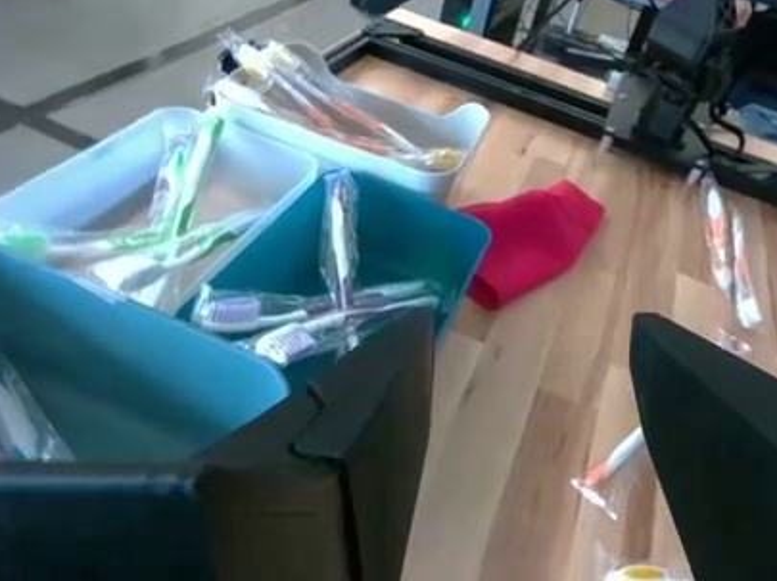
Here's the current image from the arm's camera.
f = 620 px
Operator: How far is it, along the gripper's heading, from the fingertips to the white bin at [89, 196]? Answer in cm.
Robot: 28.7 centimeters.
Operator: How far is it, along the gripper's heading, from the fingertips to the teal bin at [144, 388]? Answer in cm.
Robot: 17.2 centimeters.
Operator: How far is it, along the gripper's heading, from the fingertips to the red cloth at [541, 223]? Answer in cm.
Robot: 39.7 centimeters.
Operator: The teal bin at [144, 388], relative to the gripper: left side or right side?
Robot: Left.
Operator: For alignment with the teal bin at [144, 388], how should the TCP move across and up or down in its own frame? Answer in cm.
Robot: Left by 18.1 centimeters and down by 12.2 centimeters.
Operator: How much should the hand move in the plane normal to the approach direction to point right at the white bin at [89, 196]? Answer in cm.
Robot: Left by 26.4 centimeters and down by 5.4 centimeters.
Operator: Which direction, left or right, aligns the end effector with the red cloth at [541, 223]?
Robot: Right.
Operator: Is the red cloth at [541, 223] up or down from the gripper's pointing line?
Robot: Down.
